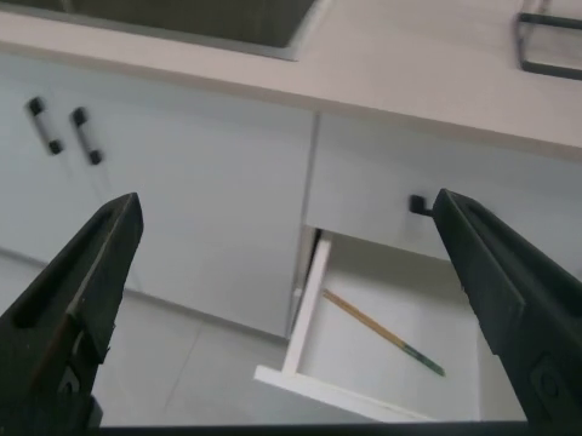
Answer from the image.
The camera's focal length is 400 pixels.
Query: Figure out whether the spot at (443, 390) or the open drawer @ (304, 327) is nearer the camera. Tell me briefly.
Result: The open drawer @ (304, 327) is closest.
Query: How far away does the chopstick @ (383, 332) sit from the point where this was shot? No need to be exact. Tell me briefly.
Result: That's 690 millimeters.
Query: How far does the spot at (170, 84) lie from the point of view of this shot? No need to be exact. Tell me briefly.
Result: Depth: 467 millimeters.
